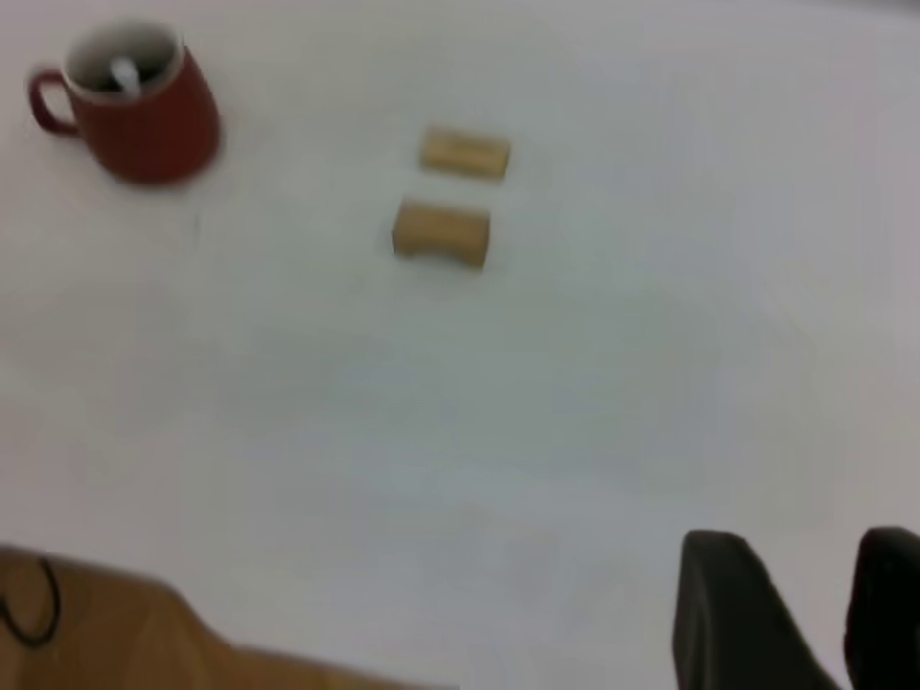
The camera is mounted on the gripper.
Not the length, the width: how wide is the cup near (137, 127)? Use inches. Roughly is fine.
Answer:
4 in
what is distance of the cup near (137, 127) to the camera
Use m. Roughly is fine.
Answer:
0.58 m
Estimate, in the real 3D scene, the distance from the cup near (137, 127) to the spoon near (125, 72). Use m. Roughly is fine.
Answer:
0.05 m
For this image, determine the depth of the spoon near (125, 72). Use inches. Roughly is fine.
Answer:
24 in
